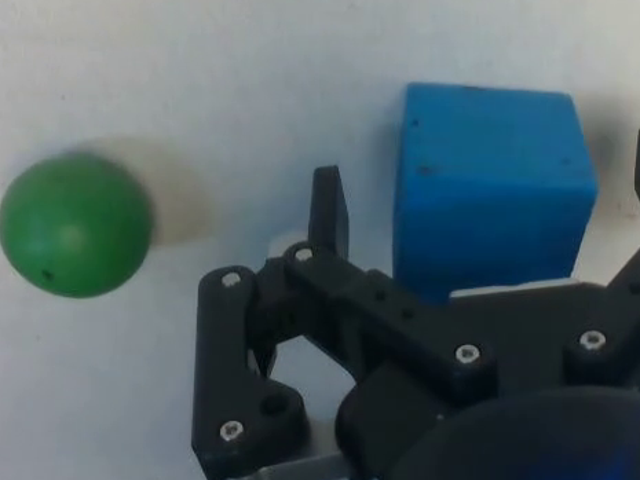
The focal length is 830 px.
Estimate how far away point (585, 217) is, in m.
0.219
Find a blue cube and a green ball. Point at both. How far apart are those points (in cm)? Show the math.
Blue cube: pixel (494, 182), depth ≈ 21.3 cm
Green ball: pixel (75, 223), depth ≈ 24.1 cm
Difference across the image ≈ 11.7 cm
Depth difference = 24.1 − 21.3 = 2.8 cm
Total distance = √(difference across the image² + depth difference²) = √(11.7² + 2.8²) = 12.0 cm
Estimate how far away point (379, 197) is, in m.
0.280
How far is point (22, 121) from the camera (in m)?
0.262
